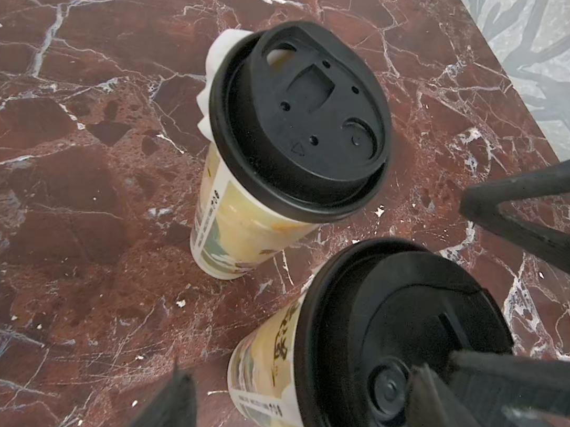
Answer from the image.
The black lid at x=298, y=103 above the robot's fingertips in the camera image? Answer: yes
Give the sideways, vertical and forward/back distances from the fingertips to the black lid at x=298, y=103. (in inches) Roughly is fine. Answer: 0 inches left; 2 inches up; 3 inches forward
